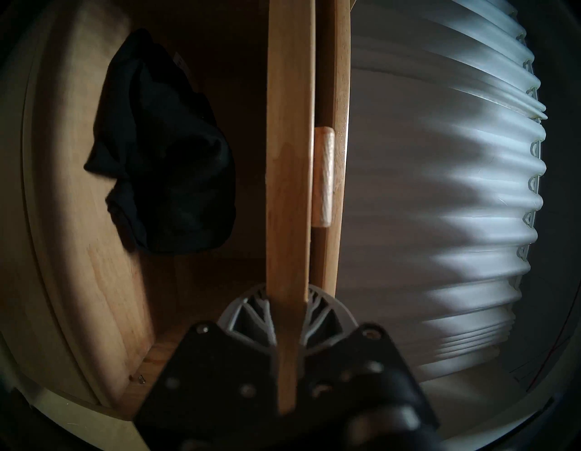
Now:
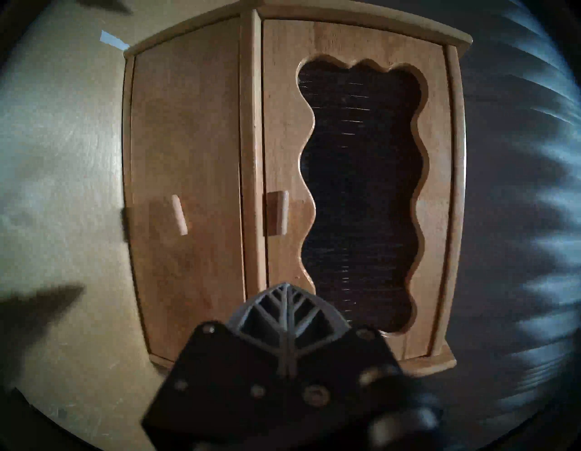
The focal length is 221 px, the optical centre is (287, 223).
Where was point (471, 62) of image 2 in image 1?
[396, 38]
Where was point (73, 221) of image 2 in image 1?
out of view
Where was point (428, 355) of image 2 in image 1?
hidden
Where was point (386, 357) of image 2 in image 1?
on the gripper
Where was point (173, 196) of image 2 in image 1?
out of view
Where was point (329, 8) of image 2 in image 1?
out of view
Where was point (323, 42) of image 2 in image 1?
out of view
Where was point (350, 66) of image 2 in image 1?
out of view
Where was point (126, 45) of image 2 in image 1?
out of view
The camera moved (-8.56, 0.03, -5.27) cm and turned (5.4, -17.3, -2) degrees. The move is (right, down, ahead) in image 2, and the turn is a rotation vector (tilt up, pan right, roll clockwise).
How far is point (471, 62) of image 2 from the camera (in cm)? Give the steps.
Match in image 1: (396, 38)
Lens distortion: too large to triangulate
Depth: about 80.3 cm
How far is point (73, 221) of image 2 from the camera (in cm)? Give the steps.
Match in image 1: out of view, so can't triangulate
Depth: about 17.7 cm
